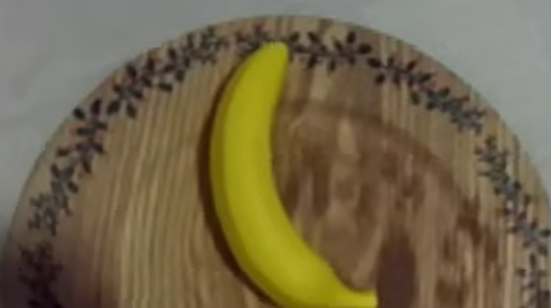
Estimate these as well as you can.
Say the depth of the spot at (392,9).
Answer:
432 millimetres.
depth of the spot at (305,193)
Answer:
388 millimetres.
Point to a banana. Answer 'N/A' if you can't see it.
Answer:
(261,200)
